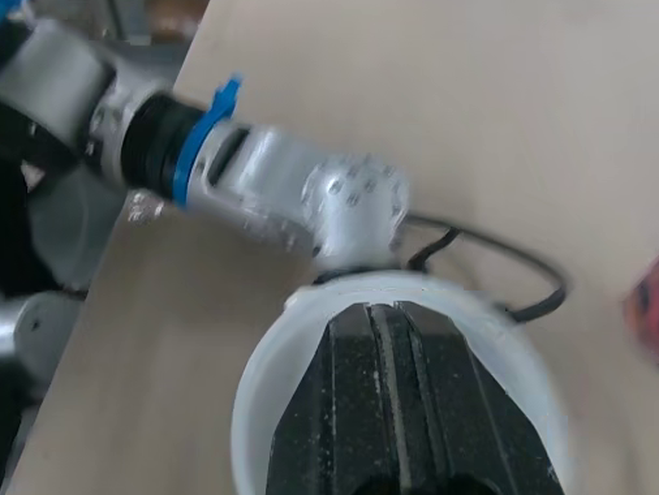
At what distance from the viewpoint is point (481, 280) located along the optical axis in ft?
0.963

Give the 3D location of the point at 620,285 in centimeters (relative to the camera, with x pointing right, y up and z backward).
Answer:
(17.1, -2.3, -29.6)

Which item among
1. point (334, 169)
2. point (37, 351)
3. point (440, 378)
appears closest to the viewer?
point (440, 378)

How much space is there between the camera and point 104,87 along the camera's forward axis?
0.272 metres

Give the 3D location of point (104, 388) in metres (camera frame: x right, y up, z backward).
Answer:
(-0.119, -0.075, -0.270)

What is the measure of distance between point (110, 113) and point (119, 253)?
92mm

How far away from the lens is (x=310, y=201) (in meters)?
0.246

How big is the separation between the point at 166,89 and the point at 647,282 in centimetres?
27.3

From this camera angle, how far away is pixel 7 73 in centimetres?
25.4

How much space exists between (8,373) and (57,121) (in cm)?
24.5

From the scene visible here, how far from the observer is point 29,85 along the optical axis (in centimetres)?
25.7

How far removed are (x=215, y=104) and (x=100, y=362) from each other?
0.152m

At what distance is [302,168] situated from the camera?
255mm

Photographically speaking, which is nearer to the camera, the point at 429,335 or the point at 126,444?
the point at 429,335

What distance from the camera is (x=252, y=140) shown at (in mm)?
259

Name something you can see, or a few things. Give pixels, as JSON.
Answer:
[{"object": "white lid", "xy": [270, 405]}]

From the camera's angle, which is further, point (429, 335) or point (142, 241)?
point (142, 241)

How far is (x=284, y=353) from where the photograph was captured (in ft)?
0.359
